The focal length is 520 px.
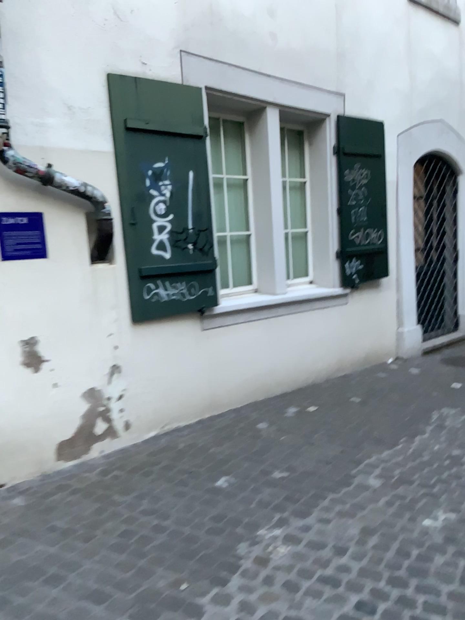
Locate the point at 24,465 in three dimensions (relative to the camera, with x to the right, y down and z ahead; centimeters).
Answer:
(-125, 98, 312)

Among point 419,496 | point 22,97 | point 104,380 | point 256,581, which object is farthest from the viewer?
point 104,380

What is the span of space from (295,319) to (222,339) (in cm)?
94

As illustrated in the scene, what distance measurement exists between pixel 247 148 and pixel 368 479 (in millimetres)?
3040

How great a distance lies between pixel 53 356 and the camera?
10.6 feet

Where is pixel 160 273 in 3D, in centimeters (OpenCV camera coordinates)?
(-52, -21, 373)

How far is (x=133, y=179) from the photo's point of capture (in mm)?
3566

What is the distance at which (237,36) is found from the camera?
4.19 metres

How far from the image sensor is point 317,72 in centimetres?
498

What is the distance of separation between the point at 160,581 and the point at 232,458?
1.26 metres

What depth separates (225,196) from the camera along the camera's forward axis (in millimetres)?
4688

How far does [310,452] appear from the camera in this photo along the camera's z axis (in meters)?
3.37

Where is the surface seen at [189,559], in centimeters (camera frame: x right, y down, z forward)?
(-18, 111, 224)

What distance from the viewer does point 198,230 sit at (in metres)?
3.93

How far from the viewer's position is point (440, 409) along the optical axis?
4160 millimetres

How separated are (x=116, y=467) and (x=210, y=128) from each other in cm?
298

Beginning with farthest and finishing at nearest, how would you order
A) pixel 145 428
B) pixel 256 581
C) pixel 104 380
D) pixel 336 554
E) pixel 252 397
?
pixel 252 397
pixel 145 428
pixel 104 380
pixel 336 554
pixel 256 581

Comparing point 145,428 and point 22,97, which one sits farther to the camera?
point 145,428

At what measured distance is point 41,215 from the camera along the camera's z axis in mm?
3152

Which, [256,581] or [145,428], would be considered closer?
[256,581]

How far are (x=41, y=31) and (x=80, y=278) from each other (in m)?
1.51

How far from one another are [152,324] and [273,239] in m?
1.50

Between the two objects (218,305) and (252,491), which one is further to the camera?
(218,305)
